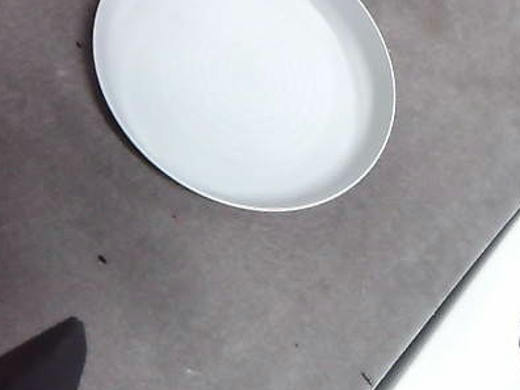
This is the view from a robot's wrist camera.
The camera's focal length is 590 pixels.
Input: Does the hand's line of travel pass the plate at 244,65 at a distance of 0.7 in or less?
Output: No
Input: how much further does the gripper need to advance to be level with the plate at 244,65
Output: 26.8 cm more.
